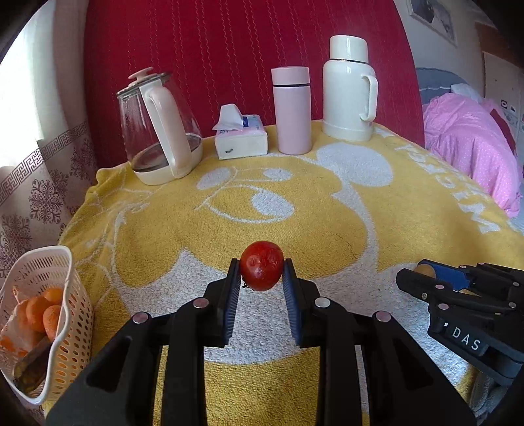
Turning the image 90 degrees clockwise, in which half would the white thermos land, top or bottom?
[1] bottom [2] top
[1] bottom
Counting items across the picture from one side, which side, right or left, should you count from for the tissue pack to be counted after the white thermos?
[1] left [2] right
[2] right
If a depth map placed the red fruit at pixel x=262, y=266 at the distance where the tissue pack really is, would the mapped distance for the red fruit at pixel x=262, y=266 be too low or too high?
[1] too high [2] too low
[1] too high
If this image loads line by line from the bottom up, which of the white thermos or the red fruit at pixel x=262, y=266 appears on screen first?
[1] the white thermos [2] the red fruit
[2] the red fruit
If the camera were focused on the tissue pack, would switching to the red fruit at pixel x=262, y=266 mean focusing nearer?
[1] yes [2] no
[1] yes
